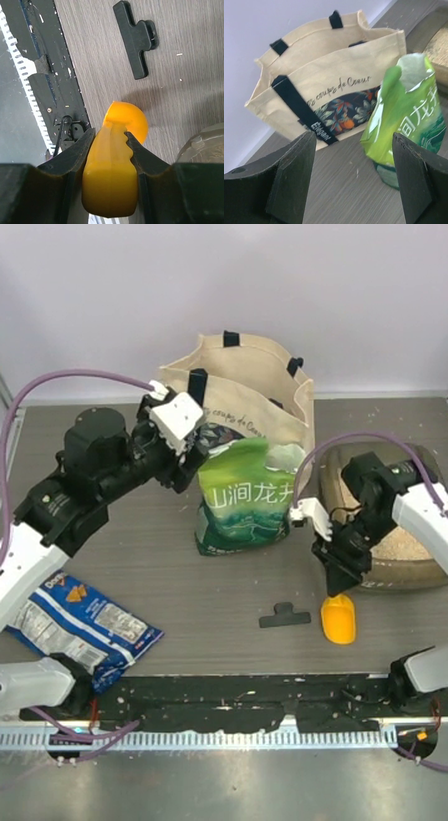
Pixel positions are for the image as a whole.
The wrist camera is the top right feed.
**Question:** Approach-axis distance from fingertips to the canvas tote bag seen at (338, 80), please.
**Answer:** 0.234 m

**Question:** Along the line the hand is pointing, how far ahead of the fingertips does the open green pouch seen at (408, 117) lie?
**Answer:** 0.114 m

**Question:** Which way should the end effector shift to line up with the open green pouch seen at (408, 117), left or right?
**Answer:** Right

